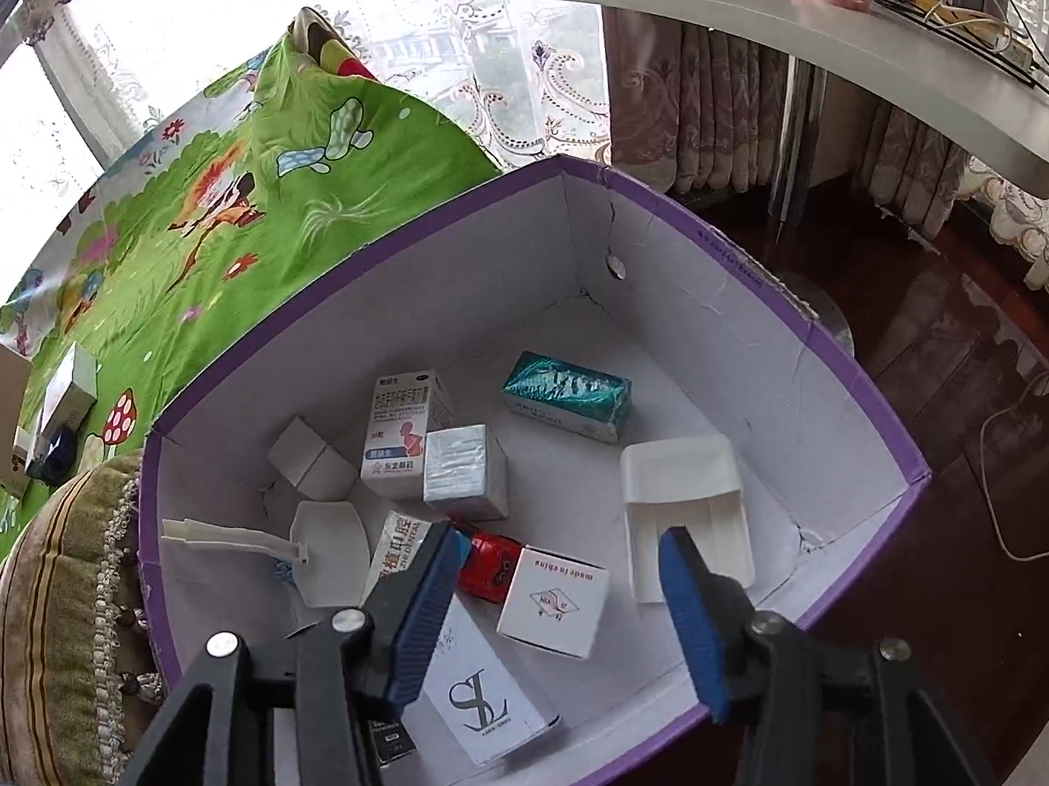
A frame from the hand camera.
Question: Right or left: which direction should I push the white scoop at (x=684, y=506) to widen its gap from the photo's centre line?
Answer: right

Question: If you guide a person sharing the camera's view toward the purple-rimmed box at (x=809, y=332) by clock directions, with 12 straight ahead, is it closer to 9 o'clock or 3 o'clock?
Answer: 3 o'clock

